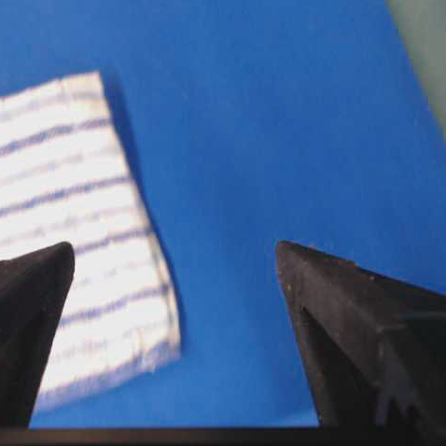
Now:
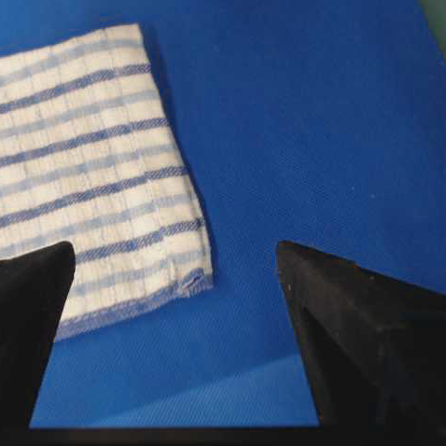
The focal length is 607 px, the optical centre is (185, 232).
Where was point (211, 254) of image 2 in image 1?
[179, 320]
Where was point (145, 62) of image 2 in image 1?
[105, 115]
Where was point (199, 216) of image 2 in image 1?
[165, 281]
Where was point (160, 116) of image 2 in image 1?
[123, 172]
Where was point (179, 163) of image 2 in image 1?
[144, 224]
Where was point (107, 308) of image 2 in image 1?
[67, 385]
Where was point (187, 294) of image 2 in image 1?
[152, 369]
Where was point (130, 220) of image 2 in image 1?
[91, 287]
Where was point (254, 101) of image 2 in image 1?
[221, 152]
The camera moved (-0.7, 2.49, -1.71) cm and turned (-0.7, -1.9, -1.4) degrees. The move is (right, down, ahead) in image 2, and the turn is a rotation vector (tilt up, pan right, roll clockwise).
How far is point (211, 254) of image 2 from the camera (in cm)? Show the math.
In image 1: (179, 320)
Lens distortion: small
Corrected for the turn = (179, 320) rotated by (0.7, 1.9, 1.4) degrees = (197, 313)
Shift in y = 313 - 254 = 59 px
Pixels from centre = 313 - 232 = 81 px
Depth = (focal length × move down - pixels from centre × move ahead) / shift = (607 × 2.49 - 81 × (-1.71)) / 59 = (1511.43 - (-138.51)) / 59 = 1649.94 / 59 = 28.0 cm
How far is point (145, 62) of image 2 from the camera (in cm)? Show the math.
In image 1: (105, 115)
Lens distortion: small
Corrected for the turn = (105, 115) rotated by (0.7, 1.9, 1.4) degrees = (128, 106)
Shift in y = 106 - 62 = 44 px
Pixels from centre = 106 - 232 = -126 px
Depth = (focal length × move down - pixels from centre × move ahead) / shift = (607 × 2.49 - (-126) × (-1.71)) / 44 = (1511.43 - 215.46) / 44 = 1295.97 / 44 = 29.5 cm
